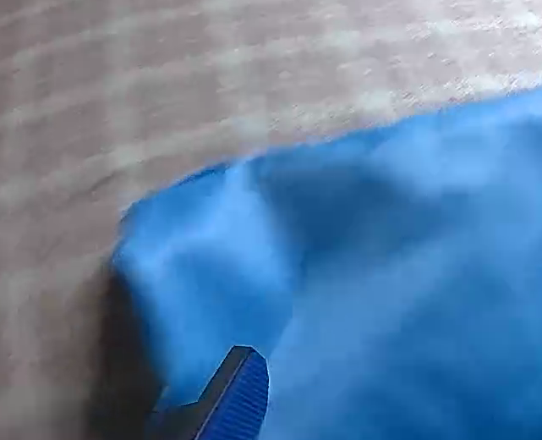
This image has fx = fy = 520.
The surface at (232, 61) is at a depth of two hundred fourteen millimetres.
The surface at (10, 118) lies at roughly two hundred six millimetres from the camera.
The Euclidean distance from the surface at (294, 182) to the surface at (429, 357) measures fifty-seven millimetres.
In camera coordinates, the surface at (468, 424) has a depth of one hundred one millimetres.
